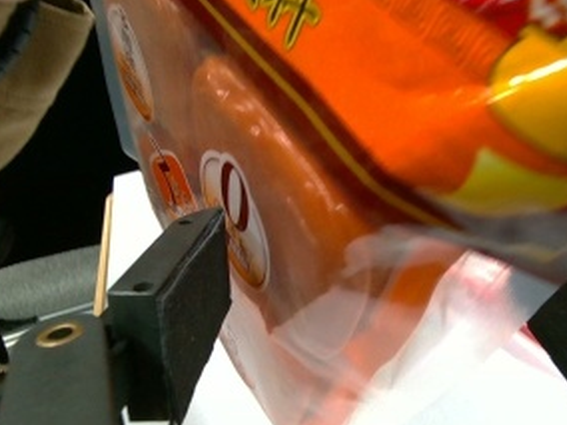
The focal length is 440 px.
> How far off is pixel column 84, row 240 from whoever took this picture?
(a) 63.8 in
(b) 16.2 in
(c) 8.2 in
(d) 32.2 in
(a) 63.8 in
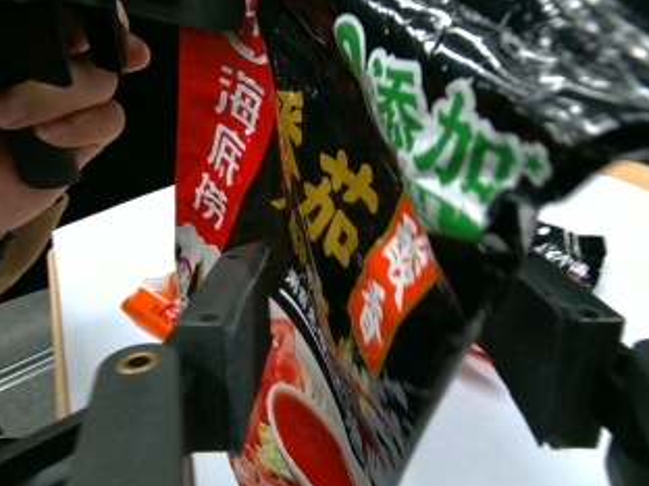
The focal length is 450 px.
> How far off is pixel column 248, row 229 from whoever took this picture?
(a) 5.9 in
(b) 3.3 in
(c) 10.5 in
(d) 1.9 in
(a) 5.9 in
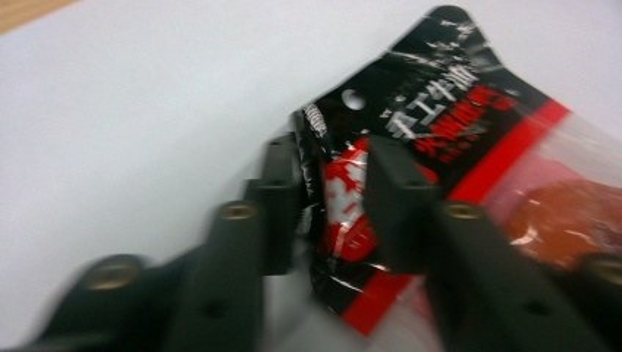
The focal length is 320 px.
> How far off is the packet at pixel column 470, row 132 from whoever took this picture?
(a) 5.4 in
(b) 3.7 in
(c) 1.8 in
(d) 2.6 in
(b) 3.7 in
